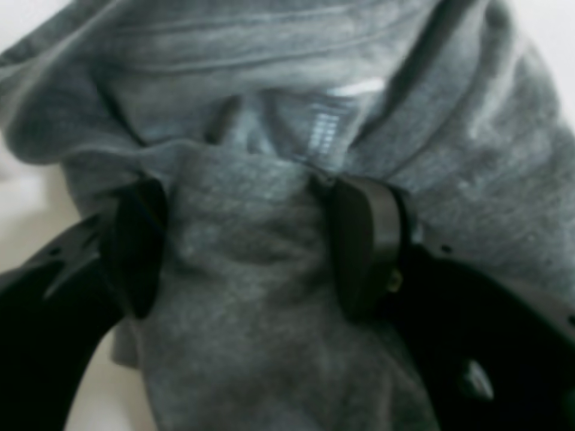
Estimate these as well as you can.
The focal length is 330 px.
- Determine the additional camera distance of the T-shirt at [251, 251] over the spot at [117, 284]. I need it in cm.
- approx. 2.4 cm
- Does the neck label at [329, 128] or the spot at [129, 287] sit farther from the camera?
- the neck label at [329, 128]
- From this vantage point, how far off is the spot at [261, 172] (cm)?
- approx. 10.2 cm
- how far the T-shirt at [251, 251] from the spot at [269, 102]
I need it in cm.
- approx. 4.9 cm
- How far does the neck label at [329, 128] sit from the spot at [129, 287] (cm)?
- approx. 7.6 cm
